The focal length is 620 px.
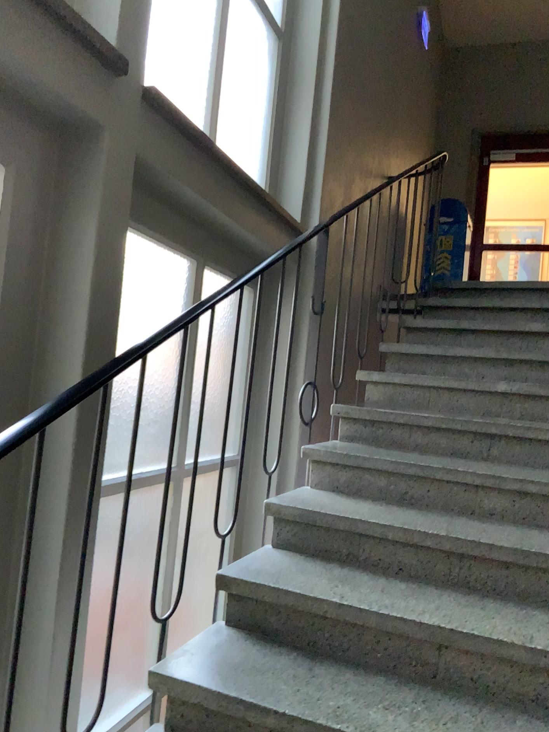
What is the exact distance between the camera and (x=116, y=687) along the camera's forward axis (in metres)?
1.77

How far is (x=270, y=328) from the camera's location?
2.17 meters

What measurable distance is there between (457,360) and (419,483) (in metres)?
0.98

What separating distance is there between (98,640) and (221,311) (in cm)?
99

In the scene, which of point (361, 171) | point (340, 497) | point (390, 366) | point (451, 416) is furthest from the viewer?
point (361, 171)

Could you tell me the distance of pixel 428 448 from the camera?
2.54 m

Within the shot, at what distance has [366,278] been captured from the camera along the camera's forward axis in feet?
10.3

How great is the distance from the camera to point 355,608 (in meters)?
1.67

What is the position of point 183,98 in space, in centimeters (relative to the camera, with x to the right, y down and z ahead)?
(-36, -106, 246)

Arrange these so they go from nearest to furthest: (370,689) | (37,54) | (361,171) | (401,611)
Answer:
(37,54), (370,689), (401,611), (361,171)

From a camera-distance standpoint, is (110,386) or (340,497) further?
(340,497)

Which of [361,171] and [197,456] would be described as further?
[361,171]

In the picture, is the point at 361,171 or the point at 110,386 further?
the point at 361,171

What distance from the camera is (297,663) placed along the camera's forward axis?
163 cm

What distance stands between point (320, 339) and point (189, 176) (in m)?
0.96

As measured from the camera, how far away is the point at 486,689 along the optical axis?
156 centimetres

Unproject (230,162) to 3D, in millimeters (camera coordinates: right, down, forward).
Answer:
(-164, -754, 2297)

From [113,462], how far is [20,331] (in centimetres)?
44

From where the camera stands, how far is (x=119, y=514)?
1726 mm

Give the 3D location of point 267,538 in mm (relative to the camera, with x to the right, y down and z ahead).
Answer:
(-26, 686, 2493)

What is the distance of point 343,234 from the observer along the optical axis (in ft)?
9.07

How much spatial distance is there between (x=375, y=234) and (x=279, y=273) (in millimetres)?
1217

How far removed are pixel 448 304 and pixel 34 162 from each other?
272 centimetres
